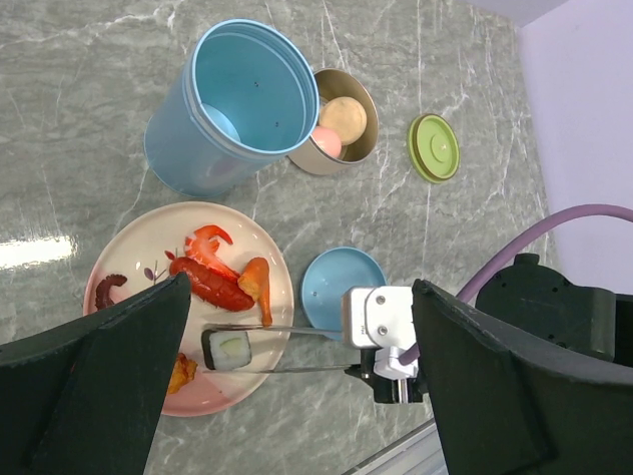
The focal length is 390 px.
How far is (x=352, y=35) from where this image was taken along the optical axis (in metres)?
0.576

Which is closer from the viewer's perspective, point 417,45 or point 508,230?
point 417,45

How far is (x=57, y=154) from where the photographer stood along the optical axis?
13.62 inches

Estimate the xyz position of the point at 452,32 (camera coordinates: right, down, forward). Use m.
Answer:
(0.254, -0.383, 0.729)

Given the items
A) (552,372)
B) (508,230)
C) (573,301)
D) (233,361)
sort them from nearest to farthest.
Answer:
(552,372)
(573,301)
(233,361)
(508,230)

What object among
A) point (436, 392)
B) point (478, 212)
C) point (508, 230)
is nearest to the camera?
point (436, 392)

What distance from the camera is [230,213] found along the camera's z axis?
0.419 m

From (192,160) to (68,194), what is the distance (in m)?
0.123

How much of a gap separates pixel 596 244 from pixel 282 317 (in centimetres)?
76.8

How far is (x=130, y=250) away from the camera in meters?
0.362

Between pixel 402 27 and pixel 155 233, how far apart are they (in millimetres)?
527

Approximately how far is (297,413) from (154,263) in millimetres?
236

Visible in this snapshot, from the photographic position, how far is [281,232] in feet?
1.534

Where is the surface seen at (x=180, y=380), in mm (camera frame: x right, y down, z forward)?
(-122, 129, 350)

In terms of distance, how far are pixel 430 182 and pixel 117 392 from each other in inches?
23.76

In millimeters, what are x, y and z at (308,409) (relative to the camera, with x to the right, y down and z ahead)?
(-9, 203, 459)

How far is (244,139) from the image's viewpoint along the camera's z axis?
429 mm

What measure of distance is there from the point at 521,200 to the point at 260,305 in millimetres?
629

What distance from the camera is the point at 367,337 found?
0.253 m

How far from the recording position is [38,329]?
32.3 cm

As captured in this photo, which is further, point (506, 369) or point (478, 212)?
point (478, 212)

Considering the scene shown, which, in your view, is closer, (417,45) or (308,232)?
(308,232)

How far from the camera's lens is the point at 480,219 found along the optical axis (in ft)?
2.317
